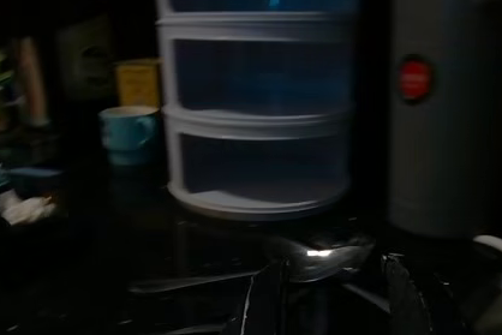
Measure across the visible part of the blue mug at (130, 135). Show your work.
Physical span: about 8.3 cm
Endpoints: (102, 135), (156, 135)
Span in the image = 156 - 102 = 54 px
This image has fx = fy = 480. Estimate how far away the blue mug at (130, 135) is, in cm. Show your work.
Distance = focal length * physical span / span in the image = 480 * 8.3 / 54 = 73.8 cm
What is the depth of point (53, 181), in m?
0.651
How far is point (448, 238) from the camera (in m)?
0.487
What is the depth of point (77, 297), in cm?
38.2
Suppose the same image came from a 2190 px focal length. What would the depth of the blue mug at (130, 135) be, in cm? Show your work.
Distance = focal length * physical span / span in the image = 2190 * 8.3 / 54 = 336.6 cm
